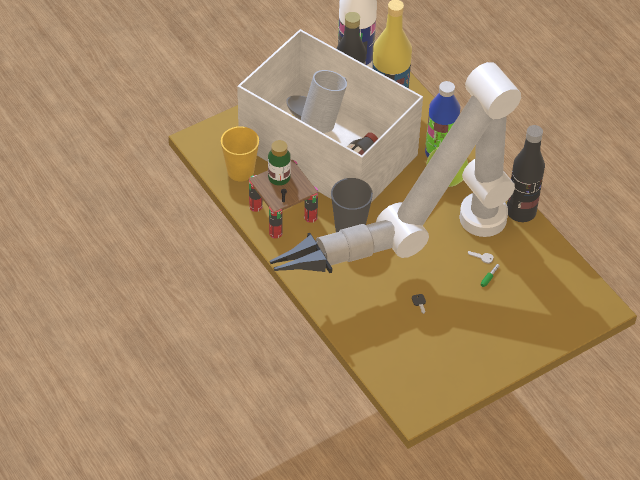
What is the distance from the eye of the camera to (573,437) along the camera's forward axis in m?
4.098

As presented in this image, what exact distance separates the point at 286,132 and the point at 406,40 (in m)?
0.298

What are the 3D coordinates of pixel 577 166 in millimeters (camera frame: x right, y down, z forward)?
(675, -193, 4625)

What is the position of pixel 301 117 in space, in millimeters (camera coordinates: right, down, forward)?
(-36, -240, 3461)

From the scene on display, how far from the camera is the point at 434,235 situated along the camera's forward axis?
3418 mm

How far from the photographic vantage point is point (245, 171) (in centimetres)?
346.8

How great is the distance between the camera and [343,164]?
3367 millimetres

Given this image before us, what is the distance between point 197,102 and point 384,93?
134.4cm

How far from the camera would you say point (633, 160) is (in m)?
4.642

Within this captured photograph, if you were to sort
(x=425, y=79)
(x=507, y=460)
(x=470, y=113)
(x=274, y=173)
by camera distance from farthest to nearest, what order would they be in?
(x=425, y=79), (x=507, y=460), (x=274, y=173), (x=470, y=113)

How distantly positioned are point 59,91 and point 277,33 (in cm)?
62.9

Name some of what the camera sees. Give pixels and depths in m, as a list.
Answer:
- mug (324, 100): 3.397 m

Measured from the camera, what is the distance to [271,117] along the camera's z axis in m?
3.419

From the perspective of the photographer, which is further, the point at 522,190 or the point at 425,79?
the point at 425,79

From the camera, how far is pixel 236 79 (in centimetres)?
479.8

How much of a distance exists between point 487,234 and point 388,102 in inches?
13.08

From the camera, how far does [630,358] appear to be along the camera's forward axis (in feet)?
13.917

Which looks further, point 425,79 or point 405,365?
point 425,79
